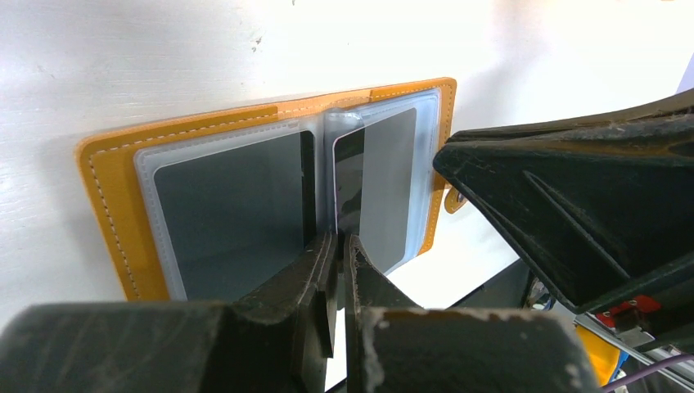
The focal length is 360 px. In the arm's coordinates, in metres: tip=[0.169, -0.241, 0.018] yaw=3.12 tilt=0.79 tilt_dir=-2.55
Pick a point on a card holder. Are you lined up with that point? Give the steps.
Card holder: pixel (213, 184)
Where the gripper would land if lowered vertically: (322, 227)
Gap right in the image: about -0.044 m
Gap up in the image: about 0.035 m
Image right, in the arm's axes = (cos(yaw), sin(yaw)) = (cos(3.12), sin(3.12)) = (-1.000, 0.022)
Image up, in the arm's axes = (-sin(yaw), cos(yaw)) = (-0.022, -1.000)
Move = gap right * image right + gap up * image up = -0.044 * (-1.000, 0.022) + 0.035 * (-0.022, -1.000) = (0.043, -0.036) m
New position = tip + move = (0.169, -0.241) + (0.043, -0.036) = (0.212, -0.277) m
Length of the move = sqrt(0.043^2 + (-0.036)^2) = 0.056 m
Lined up (within 0.02 m)? 0.056 >= 0.02, so no
